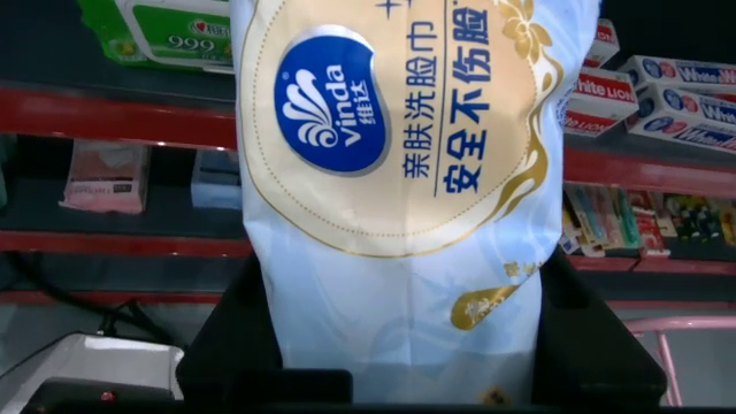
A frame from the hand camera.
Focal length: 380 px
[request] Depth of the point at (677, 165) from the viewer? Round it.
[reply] In camera coordinates, the point at (677, 165) has a depth of 43 cm.
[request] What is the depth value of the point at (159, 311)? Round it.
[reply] The depth of the point at (159, 311) is 110 cm.
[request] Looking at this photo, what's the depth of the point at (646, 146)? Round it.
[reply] Relative to the camera, the point at (646, 146) sits at a depth of 42 cm.
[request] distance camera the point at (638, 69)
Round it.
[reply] The estimated depth of the point at (638, 69) from the camera is 40 cm.
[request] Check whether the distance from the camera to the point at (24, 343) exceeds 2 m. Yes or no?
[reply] no
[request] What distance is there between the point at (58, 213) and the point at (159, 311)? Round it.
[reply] The point at (58, 213) and the point at (159, 311) sit about 53 cm from each other.
